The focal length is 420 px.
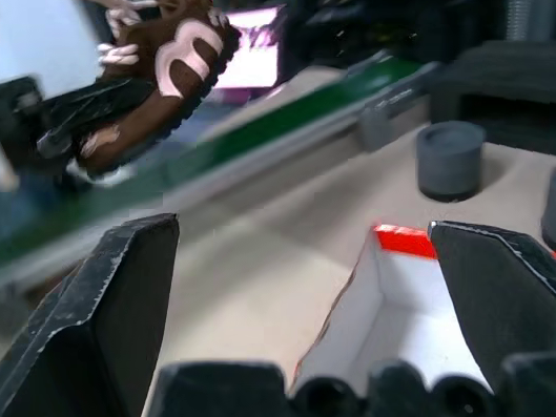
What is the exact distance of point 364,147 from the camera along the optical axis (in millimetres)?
526

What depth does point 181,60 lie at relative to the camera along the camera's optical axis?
1.005 ft

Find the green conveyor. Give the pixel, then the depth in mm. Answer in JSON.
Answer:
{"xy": [260, 137], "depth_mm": 472}

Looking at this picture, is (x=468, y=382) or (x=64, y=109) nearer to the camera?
(x=468, y=382)

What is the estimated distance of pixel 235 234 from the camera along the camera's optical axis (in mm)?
482

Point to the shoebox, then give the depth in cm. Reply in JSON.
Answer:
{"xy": [406, 305], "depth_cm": 31.7}

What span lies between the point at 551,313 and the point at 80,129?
30.1cm

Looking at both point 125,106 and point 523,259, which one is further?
point 125,106

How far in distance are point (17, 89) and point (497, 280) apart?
303 mm

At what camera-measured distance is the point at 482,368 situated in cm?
8.2

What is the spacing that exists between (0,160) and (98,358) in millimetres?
261

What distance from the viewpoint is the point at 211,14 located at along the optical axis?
310 millimetres

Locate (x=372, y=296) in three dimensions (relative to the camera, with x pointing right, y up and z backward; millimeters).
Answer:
(70, -66, -309)

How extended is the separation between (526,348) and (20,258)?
1.405 feet

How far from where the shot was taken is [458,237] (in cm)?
9.3

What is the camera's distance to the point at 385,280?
31.5 cm

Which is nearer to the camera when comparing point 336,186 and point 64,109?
point 64,109

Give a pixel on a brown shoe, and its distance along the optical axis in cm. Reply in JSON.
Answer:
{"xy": [159, 74], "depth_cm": 30.8}

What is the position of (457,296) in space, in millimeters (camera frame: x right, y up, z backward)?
(41, -20, -94)

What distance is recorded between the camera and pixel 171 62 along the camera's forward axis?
1.004ft
